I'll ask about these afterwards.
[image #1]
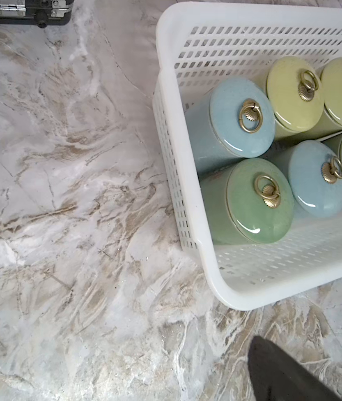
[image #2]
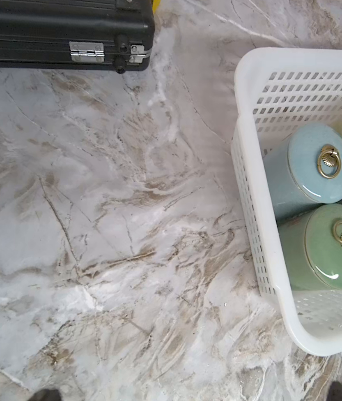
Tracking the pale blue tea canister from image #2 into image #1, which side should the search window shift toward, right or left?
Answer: Left
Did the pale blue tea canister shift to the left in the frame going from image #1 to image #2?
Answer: No
